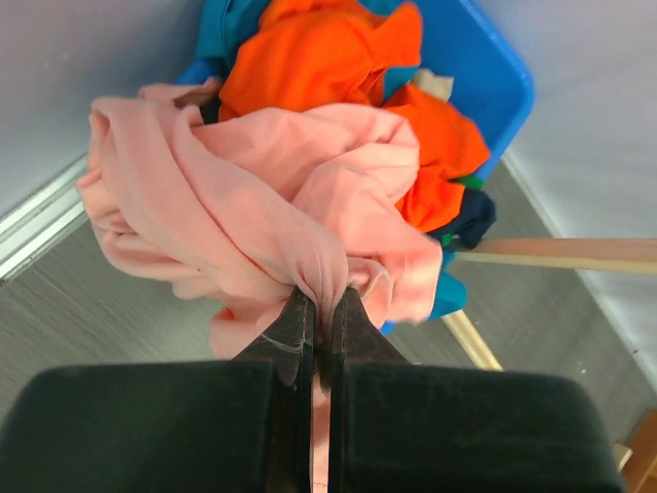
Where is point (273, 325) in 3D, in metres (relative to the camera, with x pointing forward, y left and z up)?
(0.102, 0.014, -0.019)

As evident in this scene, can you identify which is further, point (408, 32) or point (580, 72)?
point (580, 72)

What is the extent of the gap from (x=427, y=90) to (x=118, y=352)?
1.528 feet

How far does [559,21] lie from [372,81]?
250mm

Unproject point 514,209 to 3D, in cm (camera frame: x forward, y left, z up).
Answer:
(64.9, -30.2, 6.4)

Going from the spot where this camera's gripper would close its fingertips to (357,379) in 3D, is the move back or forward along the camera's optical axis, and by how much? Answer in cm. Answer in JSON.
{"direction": "back", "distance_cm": 10.9}

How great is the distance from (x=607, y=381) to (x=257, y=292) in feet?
2.734

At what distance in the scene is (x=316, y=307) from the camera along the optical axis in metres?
0.119

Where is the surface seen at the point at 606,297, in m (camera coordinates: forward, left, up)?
(0.719, -0.502, -0.089)

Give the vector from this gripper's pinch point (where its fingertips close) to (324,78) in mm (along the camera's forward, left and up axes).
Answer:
(164, 1, 150)

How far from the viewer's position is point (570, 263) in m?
0.306

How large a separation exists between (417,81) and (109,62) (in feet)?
1.059

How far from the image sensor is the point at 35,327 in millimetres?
415

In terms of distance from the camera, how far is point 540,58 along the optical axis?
1.629ft

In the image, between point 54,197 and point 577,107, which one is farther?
point 577,107

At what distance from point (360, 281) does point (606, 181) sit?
57.1 centimetres

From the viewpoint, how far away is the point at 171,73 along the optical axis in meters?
0.426

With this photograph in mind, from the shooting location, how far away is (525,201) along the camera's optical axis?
25.90 inches

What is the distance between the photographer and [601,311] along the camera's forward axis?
2.387 ft

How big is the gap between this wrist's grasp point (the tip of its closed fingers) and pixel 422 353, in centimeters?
47.8

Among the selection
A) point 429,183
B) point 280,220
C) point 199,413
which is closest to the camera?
point 199,413

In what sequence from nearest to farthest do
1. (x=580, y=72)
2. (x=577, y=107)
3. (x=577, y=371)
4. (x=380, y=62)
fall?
1. (x=380, y=62)
2. (x=580, y=72)
3. (x=577, y=107)
4. (x=577, y=371)

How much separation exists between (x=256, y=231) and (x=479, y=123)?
45.7cm

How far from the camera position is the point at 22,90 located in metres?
0.274

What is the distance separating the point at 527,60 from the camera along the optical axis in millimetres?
509

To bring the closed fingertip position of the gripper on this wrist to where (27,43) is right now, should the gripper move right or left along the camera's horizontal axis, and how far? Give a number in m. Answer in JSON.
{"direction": "left", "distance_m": 0.180}
